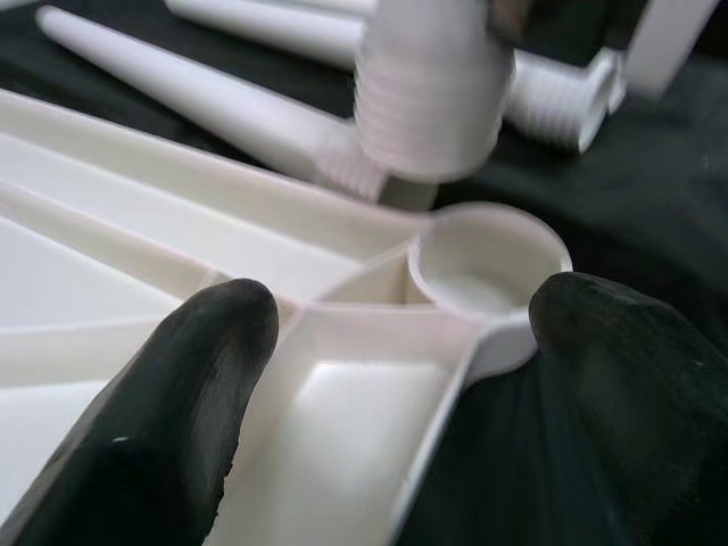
Could you work out the distance between pixel column 601, row 298 and pixel column 230, row 288, in centimeters? Round it.
Answer:
7 centimetres
Could you work out the distance between pixel column 594, row 131 and pixel column 336, row 481, in centimeters? Round it.
Answer:
26 centimetres
Could you work out the distance between pixel column 333, row 437 and pixel column 323, row 365, in centimeters? Round it.
Answer:
3 centimetres
